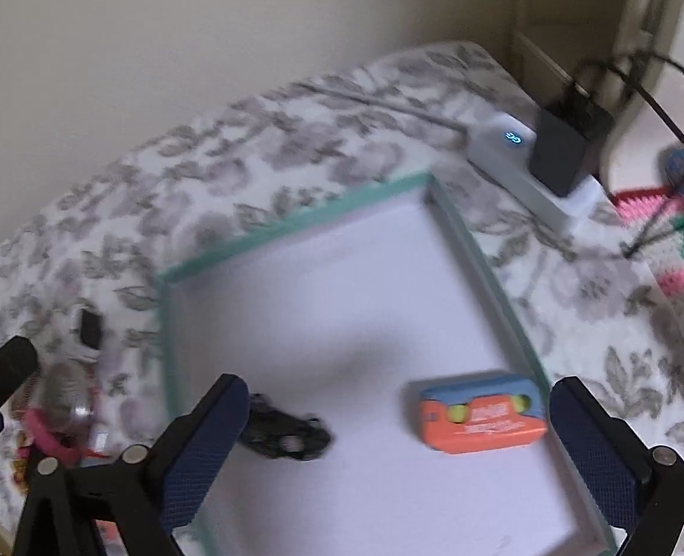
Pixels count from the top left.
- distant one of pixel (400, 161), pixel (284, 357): Pixel (400, 161)
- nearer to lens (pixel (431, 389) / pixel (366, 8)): Pixel (431, 389)
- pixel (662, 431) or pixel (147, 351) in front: Pixel (662, 431)
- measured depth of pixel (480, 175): 28.1 centimetres
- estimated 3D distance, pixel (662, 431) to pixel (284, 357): 27.0 centimetres
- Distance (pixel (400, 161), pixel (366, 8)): 23.3 centimetres
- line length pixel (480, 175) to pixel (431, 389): 18.4 centimetres
